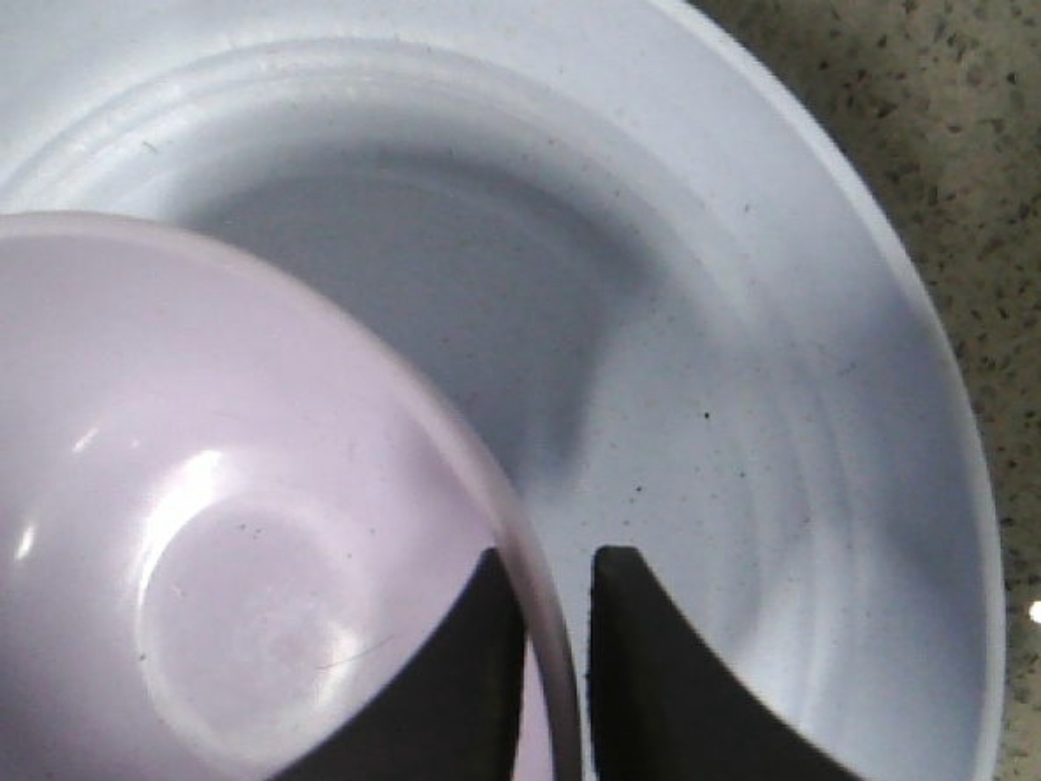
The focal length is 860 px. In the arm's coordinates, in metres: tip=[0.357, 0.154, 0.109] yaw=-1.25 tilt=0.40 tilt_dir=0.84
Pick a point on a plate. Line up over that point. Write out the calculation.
Plate: at (572, 201)
Spot straight below the gripper: (562, 610)
Gap right in the picture ≈ -0.005 m
Gap up in the picture ≈ 0.062 m
Picture right, in the arm's axes = (cos(yaw), sin(yaw)) = (cos(-1.25), sin(-1.25)) = (0.315, -0.949)
Picture up, in the arm's axes = (-sin(yaw), cos(yaw)) = (0.949, 0.315)
Move = gap right × picture right + gap up × picture up = -0.005 × (0.315, -0.949) + 0.062 × (0.949, 0.315) = (0.057, 0.024) m
Goal = tip + move = (0.357, 0.154) + (0.057, 0.024) = (0.414, 0.178) m
Length of the move = √(0.057² + 0.024²) = 0.062 m
Lined up before the move (within 0.02 m)? 0.062 ≥ 0.02, so no
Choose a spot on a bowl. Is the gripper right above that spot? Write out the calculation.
Bowl: at (248, 509)
Spot straight below the gripper: (562, 610)
Gap right in the picture ≈ -0.061 m
Gap up in the picture ≈ 0.008 m
Picture right, in the arm's axes = (cos(yaw), sin(yaw)) = (cos(-1.25), sin(-1.25)) = (0.315, -0.949)
Picture up, in the arm's axes = (-sin(yaw), cos(yaw)) = (0.949, 0.315)
Move = gap right × picture right + gap up × picture up = -0.061 × (0.315, -0.949) + 0.008 × (0.949, 0.315) = (-0.012, 0.060) m
Goal = tip + move = (0.357, 0.154) + (-0.012, 0.060) = (0.345, 0.214) m
Length of the move = √((-0.012)² + 0.060²) = 0.061 m
Lined up (within 0.02 m)? 0.061 ≥ 0.02, so no
